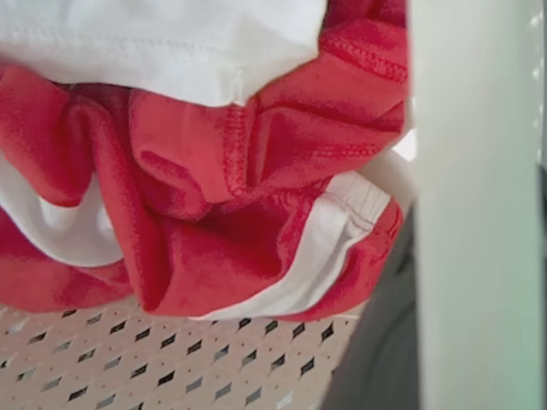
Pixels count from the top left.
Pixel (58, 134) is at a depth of 24.1 cm.
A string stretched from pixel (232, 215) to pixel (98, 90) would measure 6.3 cm.
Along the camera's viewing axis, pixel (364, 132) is 21.8 cm out.
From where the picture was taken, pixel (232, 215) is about 23.8 cm away.
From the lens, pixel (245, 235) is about 23.8 cm away.
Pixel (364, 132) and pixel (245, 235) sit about 5.6 cm from each other.
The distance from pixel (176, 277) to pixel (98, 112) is 6.2 cm.
